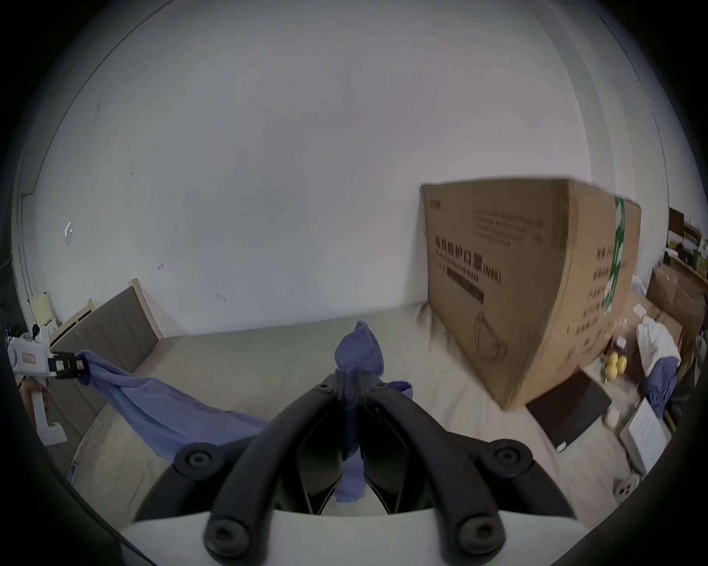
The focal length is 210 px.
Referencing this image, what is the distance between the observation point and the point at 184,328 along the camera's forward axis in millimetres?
822

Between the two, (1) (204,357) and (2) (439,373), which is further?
(1) (204,357)

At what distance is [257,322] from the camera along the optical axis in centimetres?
86.0

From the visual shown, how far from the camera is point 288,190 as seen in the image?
0.69 m

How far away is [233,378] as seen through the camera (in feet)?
1.89

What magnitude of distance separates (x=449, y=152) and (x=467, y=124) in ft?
0.61

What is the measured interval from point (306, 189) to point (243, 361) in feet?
2.18

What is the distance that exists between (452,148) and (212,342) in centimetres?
133.4

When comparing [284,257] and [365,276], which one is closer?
[284,257]

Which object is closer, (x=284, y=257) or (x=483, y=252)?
(x=483, y=252)

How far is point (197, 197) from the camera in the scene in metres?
0.63

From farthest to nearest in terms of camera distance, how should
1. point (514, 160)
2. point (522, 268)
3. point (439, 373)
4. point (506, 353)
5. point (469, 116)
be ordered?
1. point (514, 160)
2. point (469, 116)
3. point (439, 373)
4. point (506, 353)
5. point (522, 268)

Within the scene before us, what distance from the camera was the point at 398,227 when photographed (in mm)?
793

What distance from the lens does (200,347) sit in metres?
0.75

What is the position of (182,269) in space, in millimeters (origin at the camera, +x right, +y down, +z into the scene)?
(-757, -61, 724)

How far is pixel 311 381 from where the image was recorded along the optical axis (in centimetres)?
55.0

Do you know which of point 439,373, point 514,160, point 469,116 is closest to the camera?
point 439,373

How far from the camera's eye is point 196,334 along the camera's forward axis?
0.84 metres

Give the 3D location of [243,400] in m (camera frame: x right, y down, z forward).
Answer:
(-0.320, 0.337, 0.489)

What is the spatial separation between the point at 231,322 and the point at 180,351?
1.042ft

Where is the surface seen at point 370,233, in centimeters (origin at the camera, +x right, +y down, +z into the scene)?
(6.1, -19.2, 78.7)

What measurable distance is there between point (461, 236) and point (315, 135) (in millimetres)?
602

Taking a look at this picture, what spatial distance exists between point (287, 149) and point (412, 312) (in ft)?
2.60
